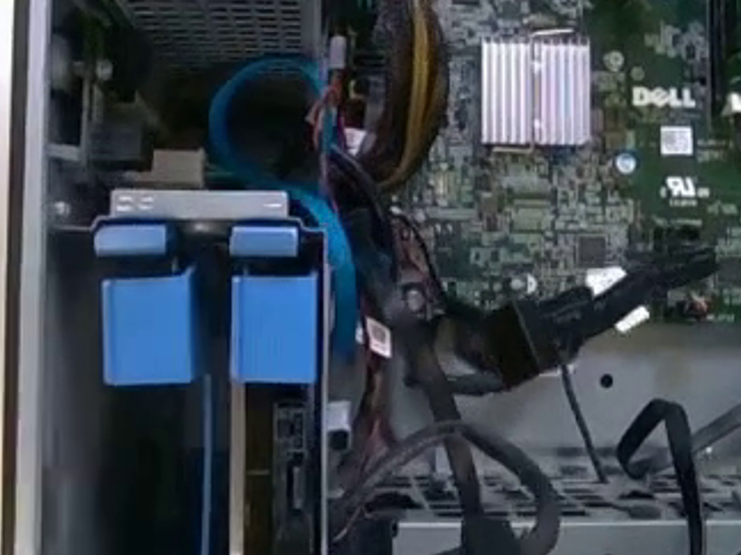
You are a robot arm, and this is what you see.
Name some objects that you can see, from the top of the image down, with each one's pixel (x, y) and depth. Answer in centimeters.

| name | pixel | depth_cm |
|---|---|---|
| silver heat sink | [533, 92] | 36.0 |
| blue cable | [221, 147] | 29.1 |
| black cable | [352, 177] | 28.7 |
| blue plastic latch | [111, 239] | 22.0 |
| blue plastic latch | [246, 241] | 22.0 |
| blue plastic latch | [147, 324] | 22.4 |
| blue plastic latch | [274, 338] | 22.5 |
| black cable connector | [526, 338] | 35.2 |
| black cable | [469, 384] | 35.5 |

